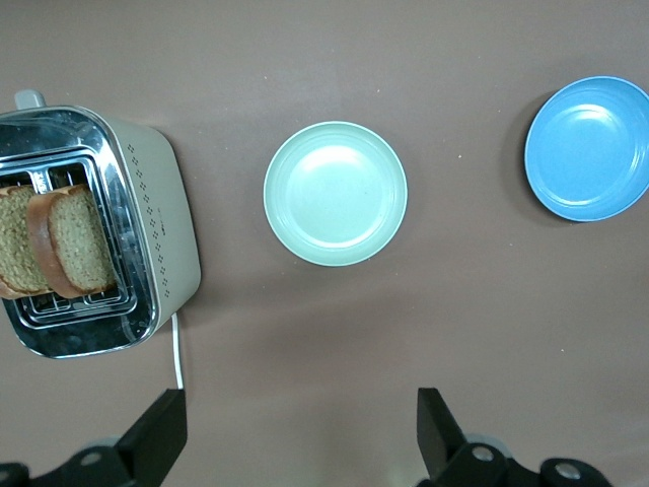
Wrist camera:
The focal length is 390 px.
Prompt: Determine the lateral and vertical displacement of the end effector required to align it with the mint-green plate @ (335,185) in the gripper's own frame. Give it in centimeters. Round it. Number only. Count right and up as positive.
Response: 2, 12

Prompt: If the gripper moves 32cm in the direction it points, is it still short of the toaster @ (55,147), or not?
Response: No

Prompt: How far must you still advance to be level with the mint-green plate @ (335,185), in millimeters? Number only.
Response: 404

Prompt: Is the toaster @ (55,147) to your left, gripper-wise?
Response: Yes

